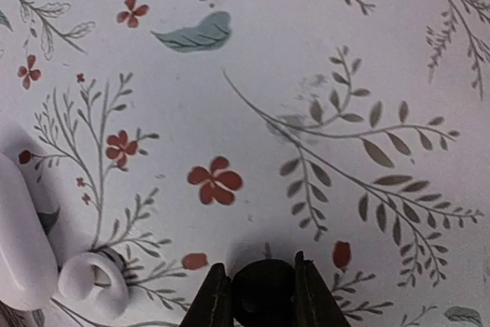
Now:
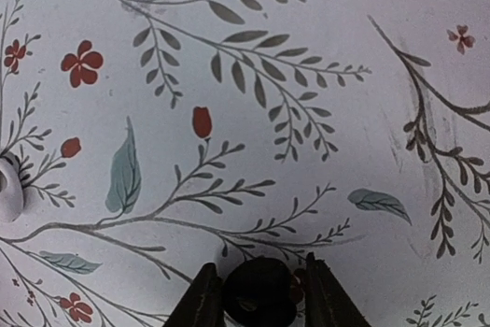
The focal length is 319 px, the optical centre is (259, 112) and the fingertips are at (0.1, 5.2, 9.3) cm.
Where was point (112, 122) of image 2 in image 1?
[248, 246]
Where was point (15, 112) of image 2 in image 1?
[121, 211]
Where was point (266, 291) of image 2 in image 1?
out of view
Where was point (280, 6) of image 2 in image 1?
[426, 152]
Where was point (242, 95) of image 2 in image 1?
[381, 234]
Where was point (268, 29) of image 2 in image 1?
[413, 175]
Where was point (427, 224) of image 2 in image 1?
out of view
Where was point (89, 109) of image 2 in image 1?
[221, 229]
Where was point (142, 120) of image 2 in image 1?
[282, 248]
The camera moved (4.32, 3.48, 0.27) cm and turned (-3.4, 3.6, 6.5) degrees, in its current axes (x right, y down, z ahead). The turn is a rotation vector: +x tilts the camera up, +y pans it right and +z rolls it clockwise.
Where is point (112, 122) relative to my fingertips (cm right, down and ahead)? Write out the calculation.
Match in image 1: (248, 246)
Lens distortion: too large to triangulate
Depth by eye ≈ 9.7 cm
Right of the camera ≈ -4.8 cm
Down from the camera ≈ 0.4 cm
From the fingertips = (right, down, depth) − fingertips = (-4.8, 0.4, 9.7) − (0.1, 5.2, 9.3) = (-4.9, -4.8, 0.4) cm
Between the fingers? no
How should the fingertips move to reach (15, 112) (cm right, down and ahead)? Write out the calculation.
Match in image 1: (121, 211)
Lens distortion: too large to triangulate
Depth by eye ≈ 9.8 cm
Right of the camera ≈ -9.4 cm
Down from the camera ≈ 0.0 cm
From the fingertips = (right, down, depth) − fingertips = (-9.4, 0.0, 9.8) − (0.1, 5.2, 9.3) = (-9.5, -5.2, 0.5) cm
Between the fingers? no
